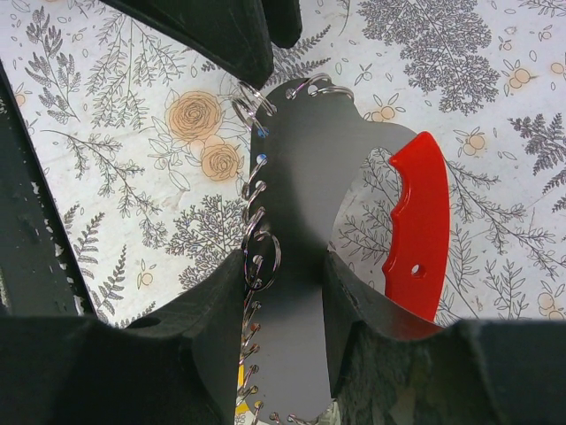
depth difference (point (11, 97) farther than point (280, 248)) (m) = 0.121
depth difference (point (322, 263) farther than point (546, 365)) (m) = 0.112
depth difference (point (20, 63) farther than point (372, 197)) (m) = 0.044
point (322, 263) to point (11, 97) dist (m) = 0.274
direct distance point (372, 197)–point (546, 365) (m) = 0.195
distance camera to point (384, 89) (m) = 0.238
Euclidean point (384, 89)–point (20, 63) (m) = 0.277
